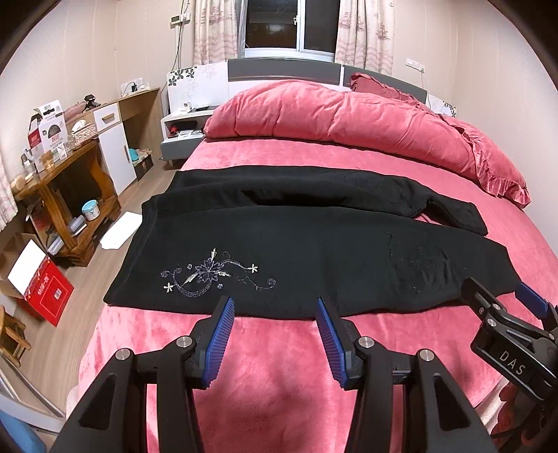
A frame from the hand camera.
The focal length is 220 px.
Query: Pick the nearer of the spot at pixel column 353, row 403 and the spot at pixel column 364, row 217.
Result: the spot at pixel column 353, row 403
Query: Let me know the depth of the spot at pixel column 302, row 123.
Result: 24.6 inches
Query: What distance is the spot at pixel column 200, row 265 from the camera at?
Result: 11.5 inches
Query: Which is the more faraway one, the spot at pixel column 359, row 248 or the spot at pixel column 444, row 156?
Result: the spot at pixel column 444, row 156
Query: Using depth, how far is the spot at pixel column 353, row 403 from the spot at pixel column 346, row 282?
Result: 6.3 inches
Query: Depth reading at the spot at pixel column 346, row 282?
Result: 10.9 inches
